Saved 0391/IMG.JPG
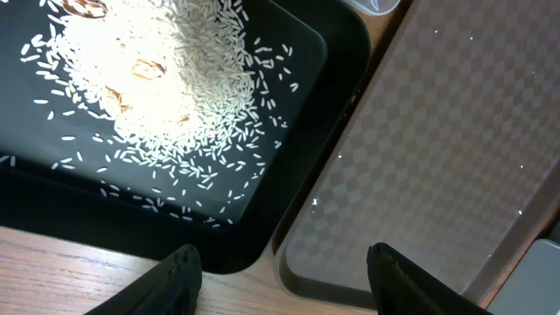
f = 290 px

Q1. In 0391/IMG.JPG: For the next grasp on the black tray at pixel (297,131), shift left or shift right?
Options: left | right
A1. right

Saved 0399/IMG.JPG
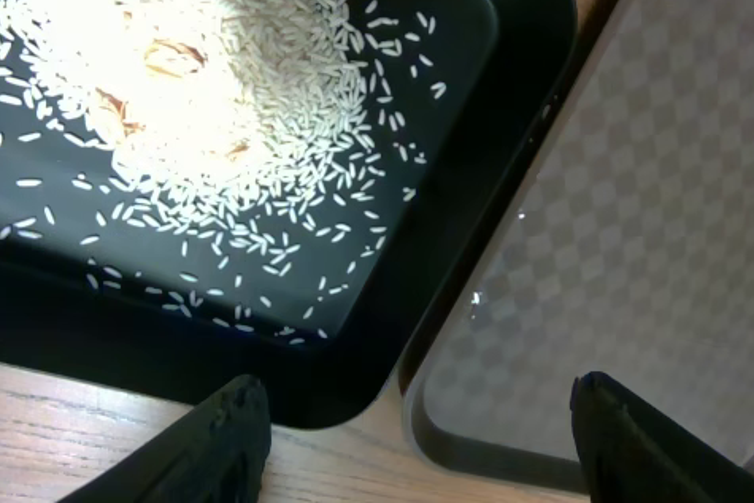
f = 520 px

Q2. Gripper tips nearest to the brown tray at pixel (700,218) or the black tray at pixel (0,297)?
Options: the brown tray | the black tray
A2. the black tray

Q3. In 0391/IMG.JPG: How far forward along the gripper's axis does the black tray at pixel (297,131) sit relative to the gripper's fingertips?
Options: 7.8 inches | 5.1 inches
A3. 5.1 inches

